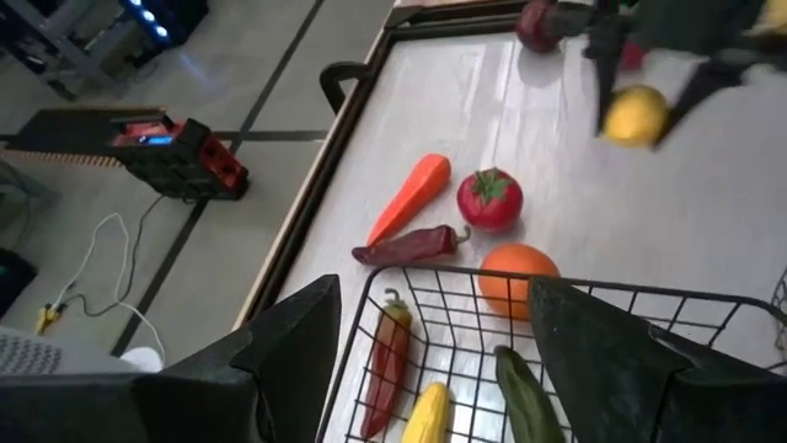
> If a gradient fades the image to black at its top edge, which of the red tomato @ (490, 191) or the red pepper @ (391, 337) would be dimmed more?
the red tomato
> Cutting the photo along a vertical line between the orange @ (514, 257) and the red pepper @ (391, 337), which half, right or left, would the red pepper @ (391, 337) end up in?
left
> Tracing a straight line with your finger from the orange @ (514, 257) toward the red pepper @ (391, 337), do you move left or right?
left
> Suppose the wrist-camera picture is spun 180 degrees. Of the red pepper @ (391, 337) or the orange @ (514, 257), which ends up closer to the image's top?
the red pepper
